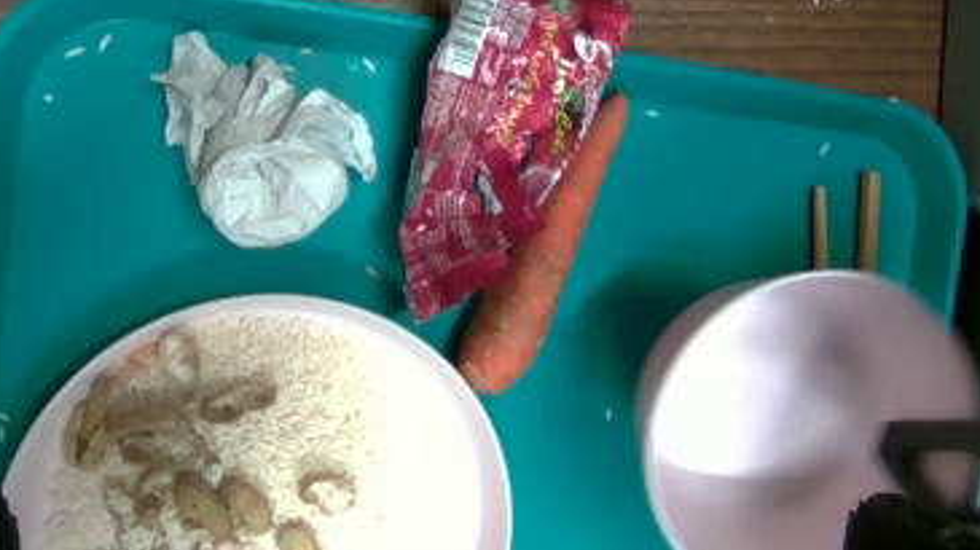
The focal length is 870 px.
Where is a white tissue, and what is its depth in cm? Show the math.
Pixel: (272, 146)
Edge pixels: (167, 98), (339, 203)
Apparent span = sqrt((339 - 167)^2 + (203 - 98)^2) = 202 px
Actual span ≈ 7.1 cm
Depth = focal length * actual span / apparent span = 870 * 7.1 / 202 = 30.6 cm
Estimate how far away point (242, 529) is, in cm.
31.9
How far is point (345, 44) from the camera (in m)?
0.327
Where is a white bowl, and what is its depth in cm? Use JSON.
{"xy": [814, 355], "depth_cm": 34.4}
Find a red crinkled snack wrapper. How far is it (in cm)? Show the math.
Pixel: (527, 52)
Edge pixels: (423, 121), (560, 175)
Apparent span = sqrt((560 - 423)^2 + (175 - 121)^2) = 147 px
Actual span ≈ 5.7 cm
Depth = focal length * actual span / apparent span = 870 * 5.7 / 147 = 33.7 cm
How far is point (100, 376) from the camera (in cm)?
30.3
